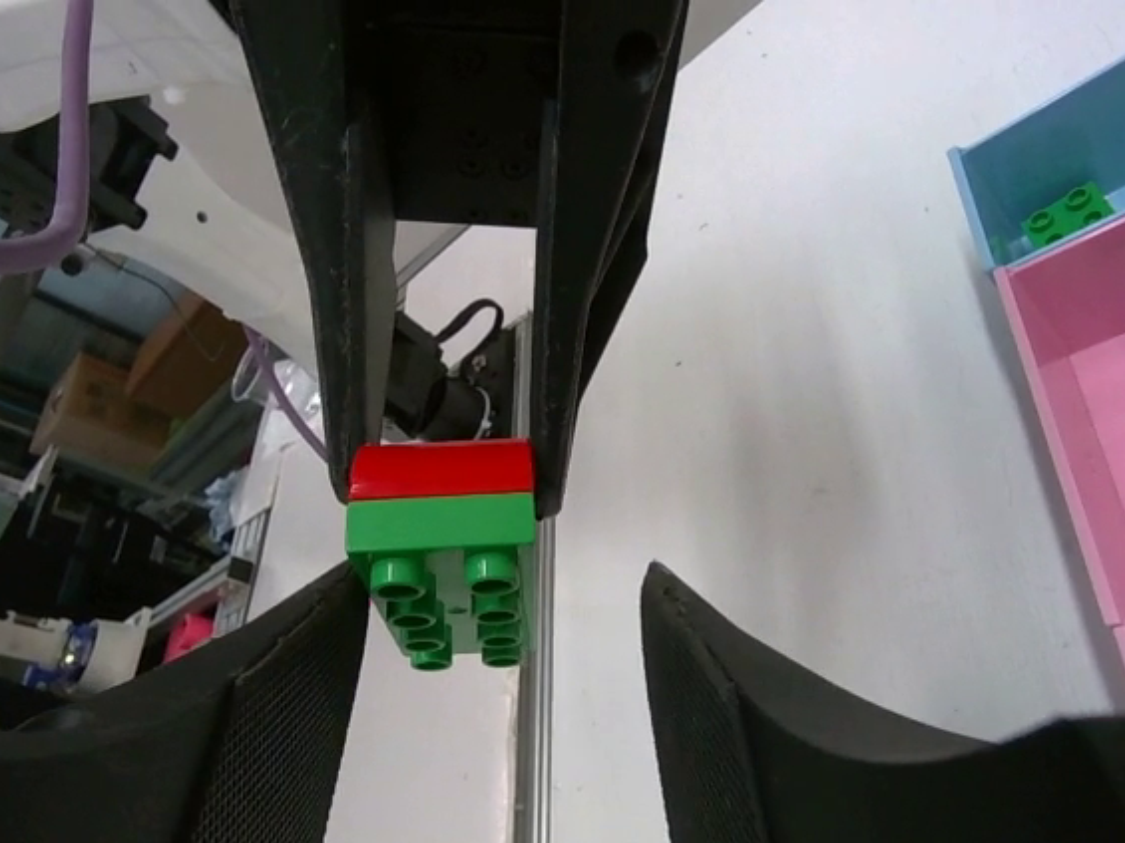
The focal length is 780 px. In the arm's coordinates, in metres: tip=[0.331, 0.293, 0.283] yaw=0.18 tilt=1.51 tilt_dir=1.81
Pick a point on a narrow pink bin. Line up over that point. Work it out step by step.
Narrow pink bin: pixel (1090, 303)
Spot straight below the gripper: (503, 576)
Offset right in the picture ~ 0.103 m
Offset up in the picture ~ 0.175 m
Picture right, in the arm's axes = (cos(yaw), sin(yaw)) = (cos(0.18), sin(0.18)) = (0.984, 0.179)
Picture up, in the arm's axes = (-sin(yaw), cos(yaw)) = (-0.179, 0.984)
Move = offset right * picture right + offset up * picture up = 0.103 * (0.984, 0.179) + 0.175 * (-0.179, 0.984) = (0.070, 0.191) m
Goal = tip + move = (0.331, 0.293) + (0.070, 0.191) = (0.401, 0.484) m
Distance to move = sqrt(0.070**2 + 0.191**2) = 0.203 m
Lined up before the move (within 0.02 m)? 0.203 >= 0.02, so no
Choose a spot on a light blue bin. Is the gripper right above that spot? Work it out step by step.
Light blue bin: pixel (1104, 130)
Spot straight below the gripper: (503, 576)
Offset right in the picture ~ 0.136 m
Offset up in the picture ~ 0.247 m
Picture right, in the arm's axes = (cos(yaw), sin(yaw)) = (cos(0.18), sin(0.18)) = (0.984, 0.179)
Picture up, in the arm's axes = (-sin(yaw), cos(yaw)) = (-0.179, 0.984)
Move = offset right * picture right + offset up * picture up = 0.136 * (0.984, 0.179) + 0.247 * (-0.179, 0.984) = (0.090, 0.267) m
Goal = tip + move = (0.331, 0.293) + (0.090, 0.267) = (0.421, 0.560) m
Distance to move = sqrt(0.090**2 + 0.267**2) = 0.282 m
Lined up (within 0.02 m)? 0.282 >= 0.02, so no
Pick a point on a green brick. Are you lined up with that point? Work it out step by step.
Green brick: pixel (1082, 208)
Spot straight below the gripper: (503, 576)
Offset right in the picture ~ 0.118 m
Offset up in the picture ~ 0.232 m
Picture right, in the arm's axes = (cos(yaw), sin(yaw)) = (cos(0.18), sin(0.18)) = (0.984, 0.179)
Picture up, in the arm's axes = (-sin(yaw), cos(yaw)) = (-0.179, 0.984)
Move = offset right * picture right + offset up * picture up = 0.118 * (0.984, 0.179) + 0.232 * (-0.179, 0.984) = (0.075, 0.249) m
Goal = tip + move = (0.331, 0.293) + (0.075, 0.249) = (0.406, 0.542) m
Distance to move = sqrt(0.075**2 + 0.249**2) = 0.260 m
Lined up (within 0.02 m)? 0.260 >= 0.02, so no
